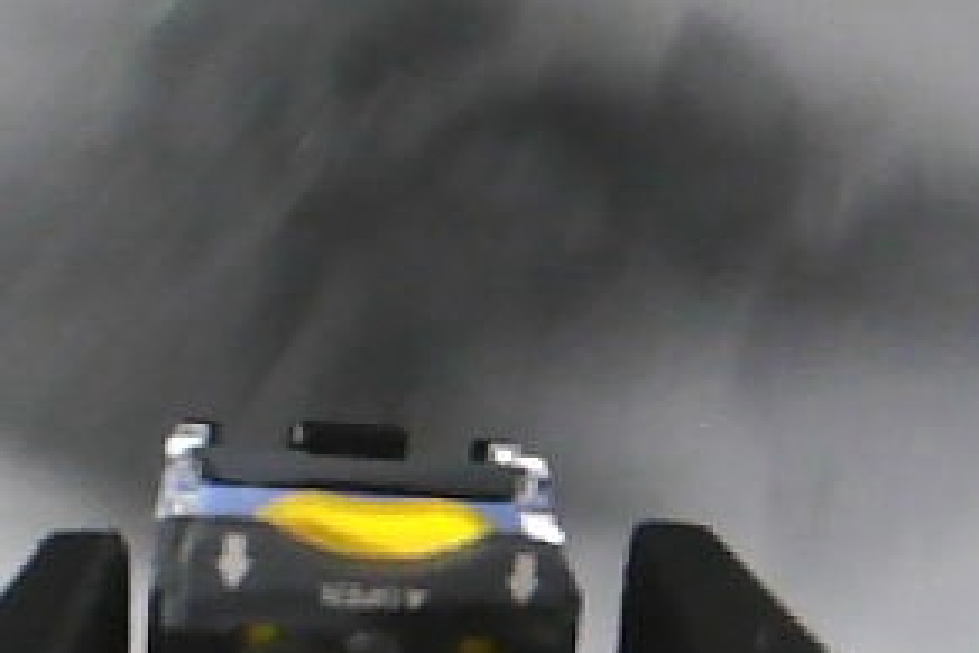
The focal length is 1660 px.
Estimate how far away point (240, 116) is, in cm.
19.1
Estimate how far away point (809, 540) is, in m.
0.190
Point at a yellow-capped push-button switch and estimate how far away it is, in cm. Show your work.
Position in the image: (381, 530)
Endpoints: (263, 521), (485, 534)
Span in the image = √((485 − 263)² + (534 − 521)²) = 222 px
True span ≈ 1.5 cm
Distance from the camera = focal length × true span ÷ span in the image = 1660 × 1.5 ÷ 222 = 11.2 cm
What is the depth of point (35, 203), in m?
0.191
